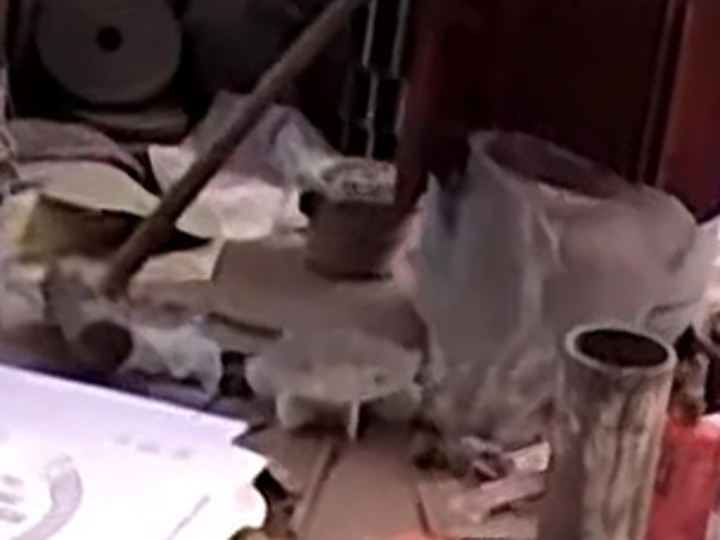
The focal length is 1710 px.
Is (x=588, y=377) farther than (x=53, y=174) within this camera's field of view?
No

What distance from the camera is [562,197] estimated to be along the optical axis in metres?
2.03

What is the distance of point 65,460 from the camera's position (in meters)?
1.83

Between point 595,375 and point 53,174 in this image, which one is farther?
point 53,174

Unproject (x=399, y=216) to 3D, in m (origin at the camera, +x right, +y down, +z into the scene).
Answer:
(0.061, -0.084, 2.695)

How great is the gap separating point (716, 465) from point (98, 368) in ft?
2.73

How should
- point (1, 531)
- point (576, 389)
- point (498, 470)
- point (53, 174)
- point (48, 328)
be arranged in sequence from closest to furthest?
1. point (576, 389)
2. point (1, 531)
3. point (498, 470)
4. point (48, 328)
5. point (53, 174)

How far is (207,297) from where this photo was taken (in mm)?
2502

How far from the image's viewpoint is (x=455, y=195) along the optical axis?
218.8 cm

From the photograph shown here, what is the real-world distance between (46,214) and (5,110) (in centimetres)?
23.9

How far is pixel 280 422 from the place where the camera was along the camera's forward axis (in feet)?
6.87

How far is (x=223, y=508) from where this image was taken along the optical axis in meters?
1.78

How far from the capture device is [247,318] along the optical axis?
97.83 inches

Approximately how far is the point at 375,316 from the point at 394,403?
181mm

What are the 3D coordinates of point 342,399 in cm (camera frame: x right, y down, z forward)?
(-2.2, 16.2, 215.3)

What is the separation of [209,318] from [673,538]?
0.87 metres

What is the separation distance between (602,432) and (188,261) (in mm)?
1251

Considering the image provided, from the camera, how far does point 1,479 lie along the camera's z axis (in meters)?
1.83

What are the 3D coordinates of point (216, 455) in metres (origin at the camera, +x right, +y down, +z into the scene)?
(-0.154, 0.201, 1.871)

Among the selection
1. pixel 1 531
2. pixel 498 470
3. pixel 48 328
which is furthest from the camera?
pixel 48 328

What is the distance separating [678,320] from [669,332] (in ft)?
0.06

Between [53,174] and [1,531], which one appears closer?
[1,531]

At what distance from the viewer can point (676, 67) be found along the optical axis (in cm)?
189.9
